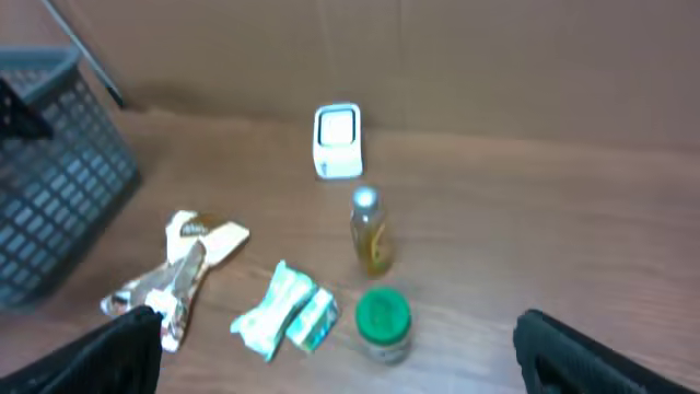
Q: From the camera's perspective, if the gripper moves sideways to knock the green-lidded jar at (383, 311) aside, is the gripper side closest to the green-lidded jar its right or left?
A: right
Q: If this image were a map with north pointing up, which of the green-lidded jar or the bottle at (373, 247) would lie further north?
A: the bottle
